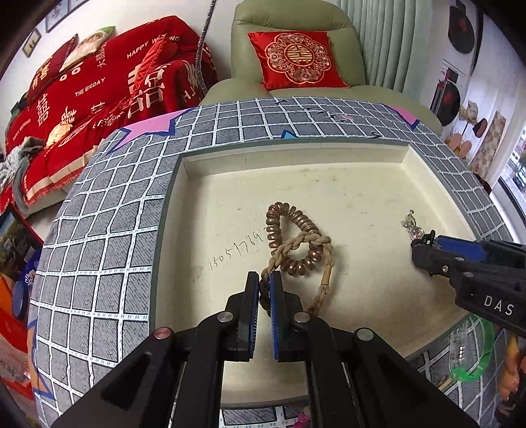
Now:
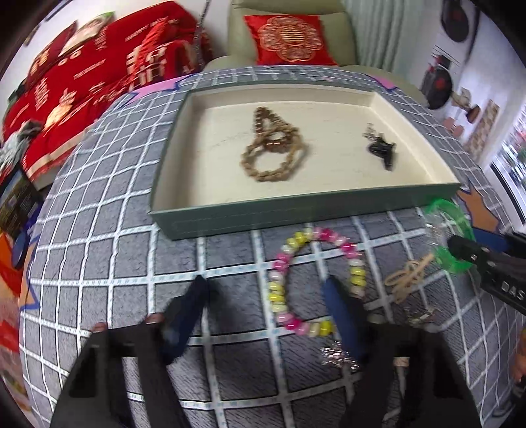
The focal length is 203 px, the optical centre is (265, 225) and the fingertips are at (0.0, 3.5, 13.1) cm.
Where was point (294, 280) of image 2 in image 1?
out of view
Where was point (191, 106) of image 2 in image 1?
[186, 175]
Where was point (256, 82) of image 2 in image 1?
[267, 135]
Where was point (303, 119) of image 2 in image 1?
[330, 203]
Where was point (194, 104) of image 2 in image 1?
[189, 172]
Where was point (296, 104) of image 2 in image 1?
[318, 172]
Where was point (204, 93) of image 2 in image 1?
[201, 158]
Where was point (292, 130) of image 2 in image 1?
[321, 243]
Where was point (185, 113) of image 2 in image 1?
[178, 188]
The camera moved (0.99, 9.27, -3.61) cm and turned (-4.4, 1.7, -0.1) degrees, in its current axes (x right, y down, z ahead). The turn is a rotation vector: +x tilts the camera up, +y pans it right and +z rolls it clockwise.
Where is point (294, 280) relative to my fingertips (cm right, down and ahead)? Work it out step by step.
In image 1: out of view, so can't triangulate
Depth: about 12.4 cm
Right of the camera = (x - centre x) * depth / focal length = (294 - 265) * 12.4 / 203 = 1.8 cm
Down from the camera = (y - centre y) * depth / focal length = (280 - 225) * 12.4 / 203 = 3.4 cm
Offset = (right, down, depth) - fingertips = (1.8, 3.4, 12.4) - (0.0, 3.5, 13.1) = (1.8, -0.1, -0.7) cm
If I closed now, would that point be between the fingertips? yes
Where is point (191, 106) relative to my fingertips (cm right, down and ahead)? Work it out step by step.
In image 1: (186, 175)
Lens distortion: too large to triangulate
Depth: about 22.3 cm
Right of the camera: about -9.7 cm
Down from the camera: about -15.7 cm
Offset = (right, down, depth) - fingertips = (-9.7, -15.7, 22.3) - (0.0, 3.5, 13.1) = (-9.7, -19.2, 9.2) cm
If I closed now, would that point be between the fingertips? no
